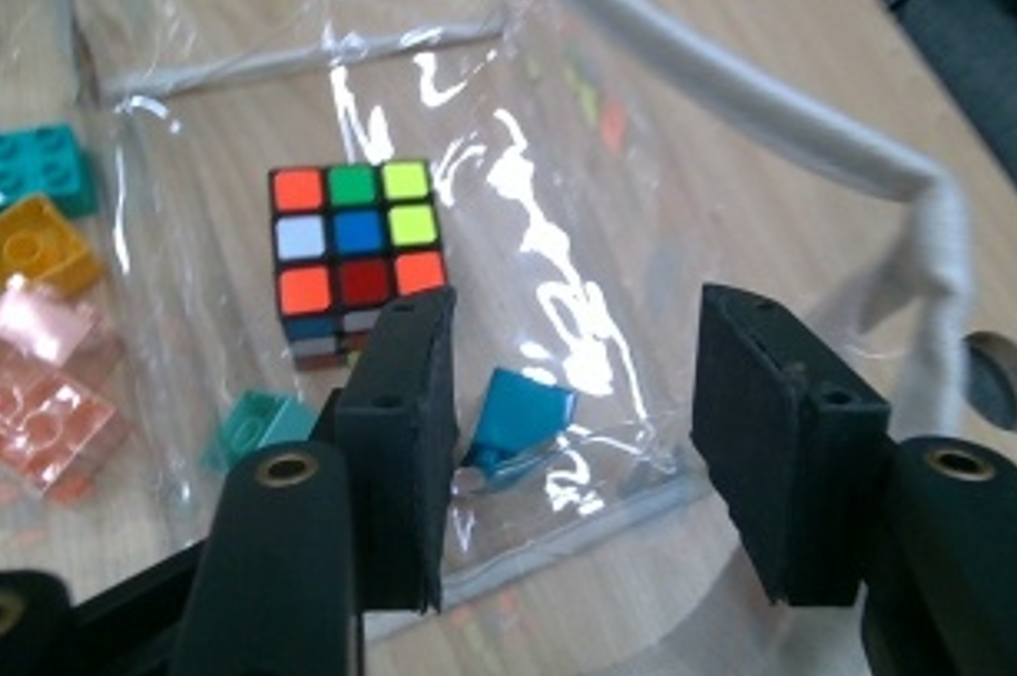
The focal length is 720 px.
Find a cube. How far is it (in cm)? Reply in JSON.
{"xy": [362, 256], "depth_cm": 23.7}
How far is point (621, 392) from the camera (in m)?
0.298
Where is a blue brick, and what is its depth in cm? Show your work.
Position in the image: (521, 422)
Opposite edges: (480, 420), (549, 443)
Apparent size = √((549 - 480)² + (443 - 420)²) = 73 px
Real size ≈ 2.6 cm
Depth = focal length · real size / apparent size = 720 · 2.6 / 73 = 25.6 cm
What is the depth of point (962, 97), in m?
1.365
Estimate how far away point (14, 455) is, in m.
0.225
